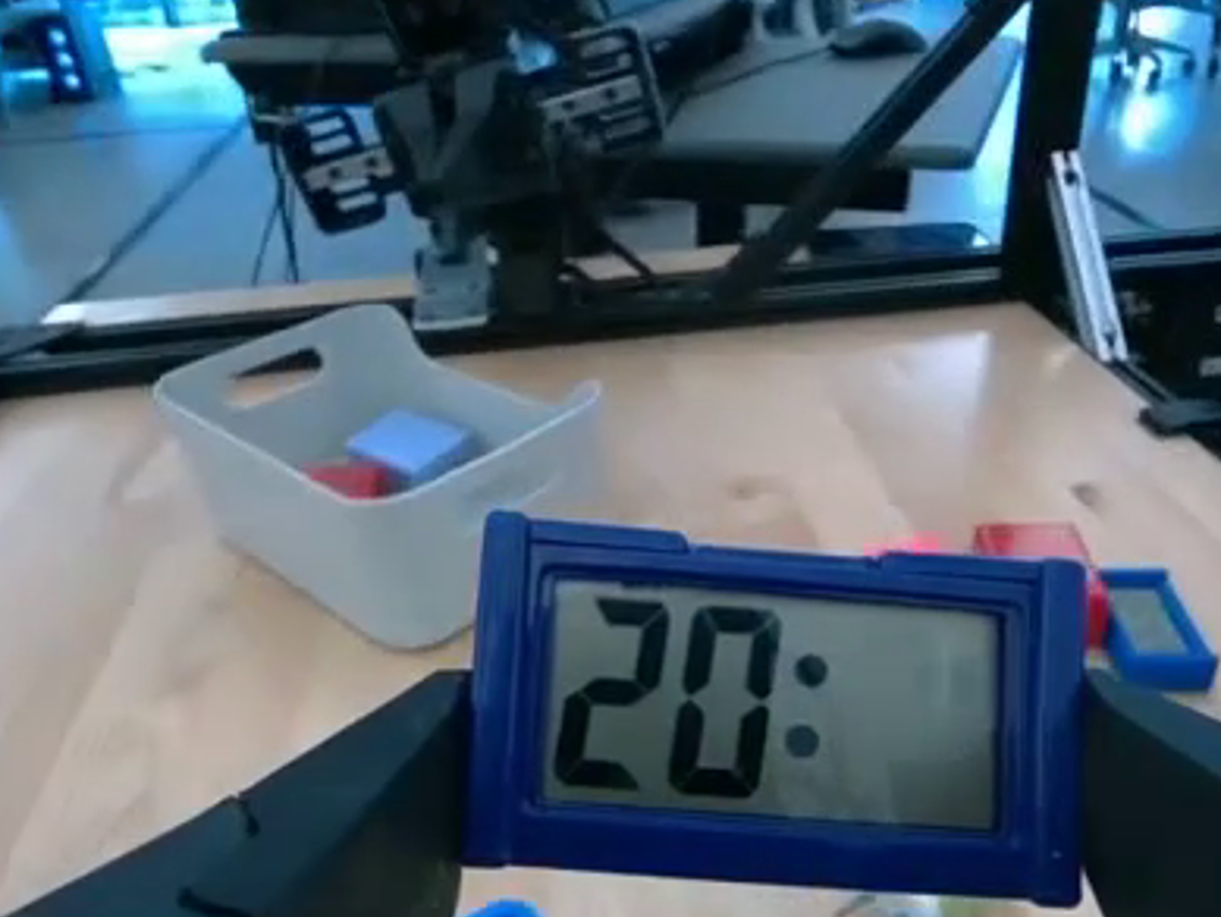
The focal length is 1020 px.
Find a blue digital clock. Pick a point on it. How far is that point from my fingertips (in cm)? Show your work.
Where the fingertips would meet: pixel (765, 705), depth ≈ 11.0 cm
Blue digital clock: pixel (773, 711), depth ≈ 9.8 cm
Ahead = object depth - fingertip depth = 9.8 - 11.0 = -1.2 cm
Right of the fingertips ≈ 0.0 cm
Down from the fingertips ≈ -0.1 cm
Distance = sqrt(ahead^2 + right^2 + down^2) = sqrt((-1.2)^2 + 0.0^2 + (-0.1)^2) = 1.2 cm
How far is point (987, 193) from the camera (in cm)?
85.5
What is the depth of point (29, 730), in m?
0.412
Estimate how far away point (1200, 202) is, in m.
3.084
